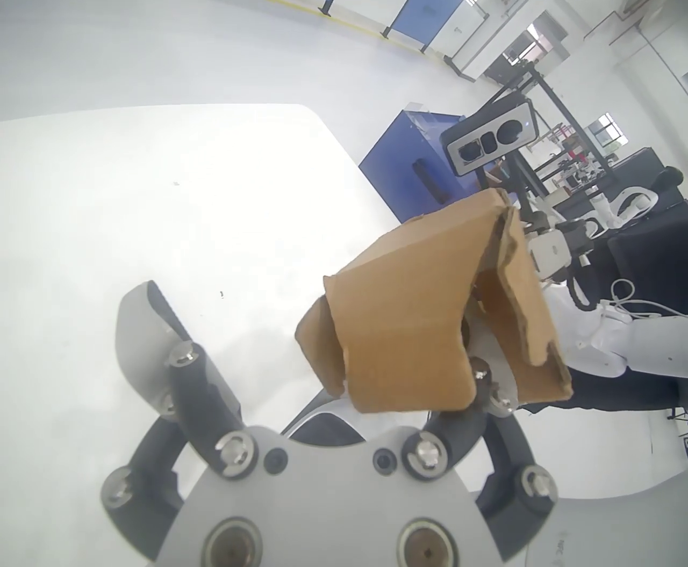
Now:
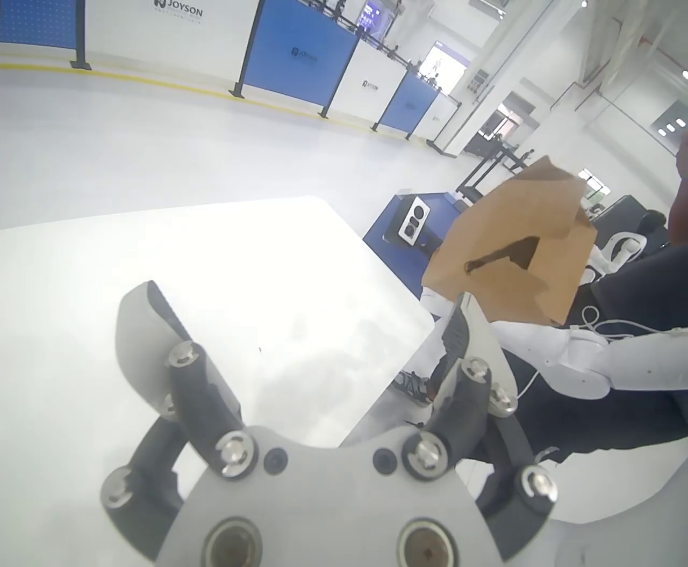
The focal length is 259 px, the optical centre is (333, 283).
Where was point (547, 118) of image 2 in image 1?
[579, 49]
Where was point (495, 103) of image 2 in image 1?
[525, 22]
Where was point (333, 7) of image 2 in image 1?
out of view
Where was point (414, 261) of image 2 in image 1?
[417, 197]
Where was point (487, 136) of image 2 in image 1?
[511, 61]
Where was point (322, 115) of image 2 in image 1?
[324, 11]
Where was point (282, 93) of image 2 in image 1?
out of view
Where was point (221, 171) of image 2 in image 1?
[197, 73]
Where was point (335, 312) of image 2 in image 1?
[317, 251]
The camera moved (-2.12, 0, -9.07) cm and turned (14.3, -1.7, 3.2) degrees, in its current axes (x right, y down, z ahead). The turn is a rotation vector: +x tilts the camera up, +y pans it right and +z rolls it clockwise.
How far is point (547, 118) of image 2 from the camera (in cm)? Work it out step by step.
Same point in image 1: (579, 49)
Lens distortion: too large to triangulate
Depth by eye ≈ 534.6 cm
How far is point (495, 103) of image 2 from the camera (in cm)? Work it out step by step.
Same point in image 1: (525, 22)
Lens distortion: too large to triangulate
Depth by eye ≈ 502.5 cm
